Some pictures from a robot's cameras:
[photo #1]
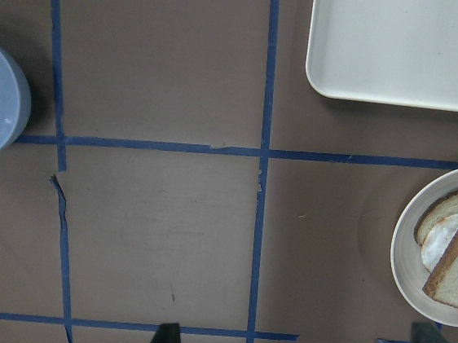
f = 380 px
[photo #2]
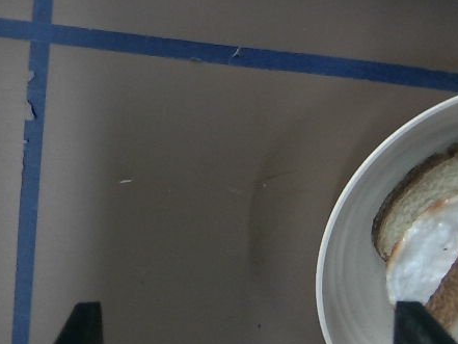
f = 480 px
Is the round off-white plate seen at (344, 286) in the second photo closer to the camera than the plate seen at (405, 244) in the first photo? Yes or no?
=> yes
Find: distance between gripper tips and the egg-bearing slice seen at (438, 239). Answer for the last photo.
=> approximately 5.3 inches
